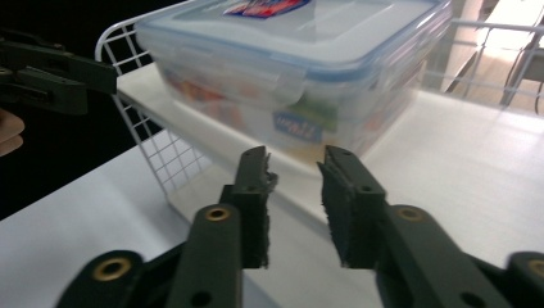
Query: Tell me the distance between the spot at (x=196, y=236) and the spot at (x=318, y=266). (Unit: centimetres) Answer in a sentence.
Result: That's roughly 28 centimetres.
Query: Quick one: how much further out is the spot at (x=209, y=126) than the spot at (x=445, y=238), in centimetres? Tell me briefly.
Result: Around 15 centimetres, I think.
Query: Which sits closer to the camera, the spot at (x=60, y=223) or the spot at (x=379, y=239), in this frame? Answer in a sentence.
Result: That's the spot at (x=379, y=239).
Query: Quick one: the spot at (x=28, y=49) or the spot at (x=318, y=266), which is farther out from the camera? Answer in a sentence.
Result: The spot at (x=318, y=266) is the farther one.
